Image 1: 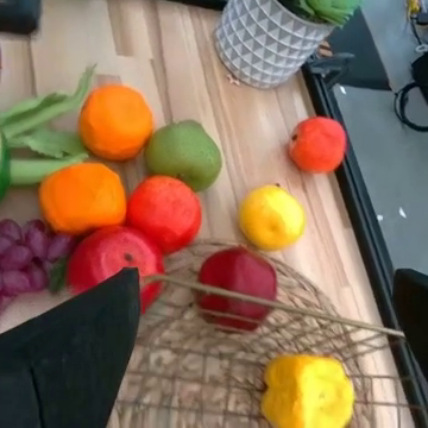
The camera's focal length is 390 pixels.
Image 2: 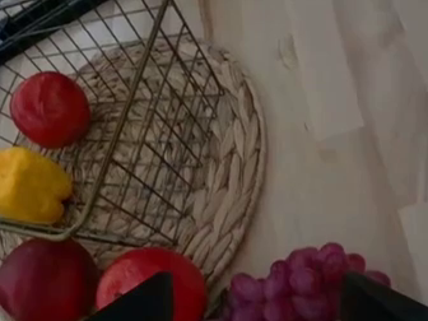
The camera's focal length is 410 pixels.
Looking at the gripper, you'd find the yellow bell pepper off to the left in this shot.
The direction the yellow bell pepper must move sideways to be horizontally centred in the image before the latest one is left.
